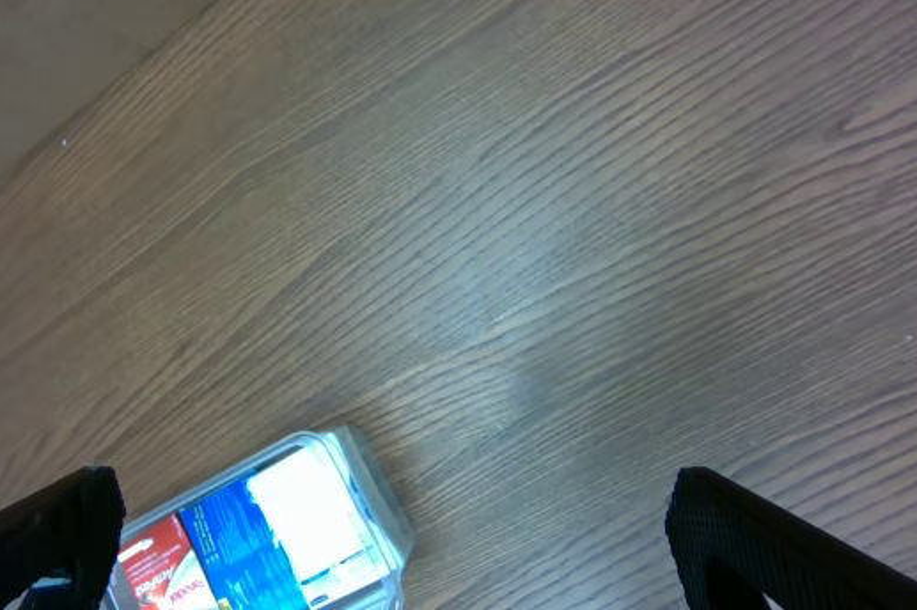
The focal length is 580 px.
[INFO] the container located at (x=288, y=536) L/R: left
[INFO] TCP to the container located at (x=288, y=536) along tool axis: 24.4 centimeters
